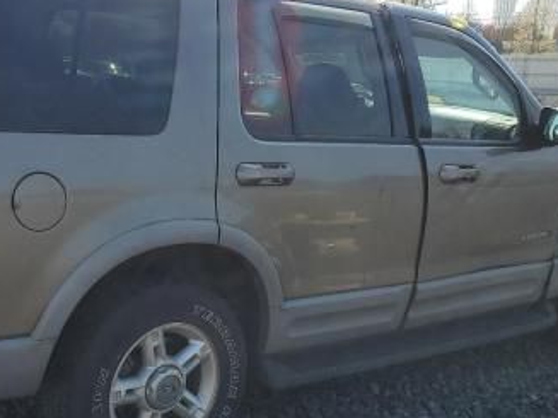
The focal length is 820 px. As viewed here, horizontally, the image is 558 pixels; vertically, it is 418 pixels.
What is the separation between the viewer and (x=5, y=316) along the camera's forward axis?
2628 millimetres

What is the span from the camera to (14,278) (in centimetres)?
261

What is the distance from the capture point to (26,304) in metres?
2.66

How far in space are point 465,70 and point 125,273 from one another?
7.25 feet

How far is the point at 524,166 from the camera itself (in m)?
4.36

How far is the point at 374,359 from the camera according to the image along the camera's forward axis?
3.72m

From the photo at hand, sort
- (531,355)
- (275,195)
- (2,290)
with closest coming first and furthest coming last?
(2,290) → (275,195) → (531,355)

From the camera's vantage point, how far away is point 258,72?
3.30 meters

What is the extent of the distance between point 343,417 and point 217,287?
107cm

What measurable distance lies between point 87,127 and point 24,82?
0.26 metres

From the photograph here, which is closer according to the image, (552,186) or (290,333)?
(290,333)

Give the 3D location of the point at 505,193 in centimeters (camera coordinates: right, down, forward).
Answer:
(113, -8, 426)

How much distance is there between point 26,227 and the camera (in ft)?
8.54

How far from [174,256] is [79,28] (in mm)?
909

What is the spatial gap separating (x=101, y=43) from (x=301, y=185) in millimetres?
970

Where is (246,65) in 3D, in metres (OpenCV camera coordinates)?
(-0.13, -0.57, 3.26)

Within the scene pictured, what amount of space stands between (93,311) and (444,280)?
1863mm

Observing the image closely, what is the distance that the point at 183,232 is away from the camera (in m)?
2.96

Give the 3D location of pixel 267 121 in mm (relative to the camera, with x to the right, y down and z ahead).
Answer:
(-50, -348, 3296)

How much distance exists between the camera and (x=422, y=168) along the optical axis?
150 inches

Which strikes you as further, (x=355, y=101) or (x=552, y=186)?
(x=552, y=186)

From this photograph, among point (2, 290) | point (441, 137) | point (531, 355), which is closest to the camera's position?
point (2, 290)

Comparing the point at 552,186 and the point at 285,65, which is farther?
the point at 552,186
